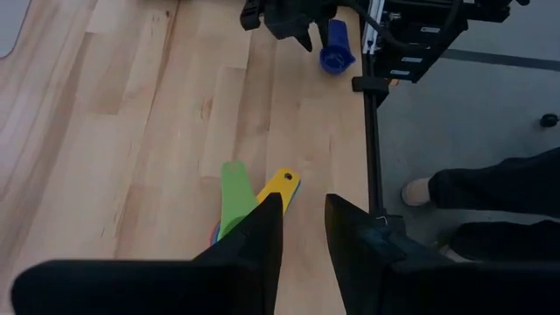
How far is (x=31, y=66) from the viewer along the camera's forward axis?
0.446 m

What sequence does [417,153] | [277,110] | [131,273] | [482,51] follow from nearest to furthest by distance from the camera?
1. [131,273]
2. [277,110]
3. [417,153]
4. [482,51]

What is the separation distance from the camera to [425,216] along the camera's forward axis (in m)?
1.227

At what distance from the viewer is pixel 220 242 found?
0.216ft

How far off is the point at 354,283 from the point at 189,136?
385 mm

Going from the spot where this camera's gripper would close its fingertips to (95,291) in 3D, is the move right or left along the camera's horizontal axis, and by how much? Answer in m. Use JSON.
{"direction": "left", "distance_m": 0.034}

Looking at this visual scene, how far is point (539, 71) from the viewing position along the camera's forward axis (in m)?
1.535

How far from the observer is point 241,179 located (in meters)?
0.343

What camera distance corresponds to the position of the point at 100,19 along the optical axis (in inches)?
19.16

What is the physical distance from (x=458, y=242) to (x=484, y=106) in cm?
75.1

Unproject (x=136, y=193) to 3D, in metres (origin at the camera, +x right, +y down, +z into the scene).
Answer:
(-0.200, 0.045, 0.387)

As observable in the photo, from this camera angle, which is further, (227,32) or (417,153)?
(417,153)

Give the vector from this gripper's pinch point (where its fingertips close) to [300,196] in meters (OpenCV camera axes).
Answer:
(0.016, 0.032, 0.293)

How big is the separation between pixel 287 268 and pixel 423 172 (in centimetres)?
112.6

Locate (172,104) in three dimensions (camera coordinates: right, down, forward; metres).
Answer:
(-0.170, -0.087, 0.439)

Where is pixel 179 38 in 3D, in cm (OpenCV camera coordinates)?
(-17.6, -21.1, 48.4)

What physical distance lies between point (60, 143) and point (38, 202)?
8.6cm

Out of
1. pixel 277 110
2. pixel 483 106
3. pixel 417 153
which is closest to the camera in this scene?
pixel 277 110

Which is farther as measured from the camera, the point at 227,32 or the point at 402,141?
the point at 402,141

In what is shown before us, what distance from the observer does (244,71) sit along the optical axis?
1.542ft

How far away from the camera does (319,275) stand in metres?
0.369

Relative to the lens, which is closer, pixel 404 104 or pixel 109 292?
pixel 109 292

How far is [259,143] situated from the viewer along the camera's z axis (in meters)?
0.427

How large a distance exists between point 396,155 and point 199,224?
1138 mm

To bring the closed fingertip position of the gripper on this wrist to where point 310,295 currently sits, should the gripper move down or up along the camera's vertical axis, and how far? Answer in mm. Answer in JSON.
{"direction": "down", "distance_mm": 153}

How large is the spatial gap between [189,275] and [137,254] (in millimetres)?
385

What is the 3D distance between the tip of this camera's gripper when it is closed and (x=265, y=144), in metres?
0.321
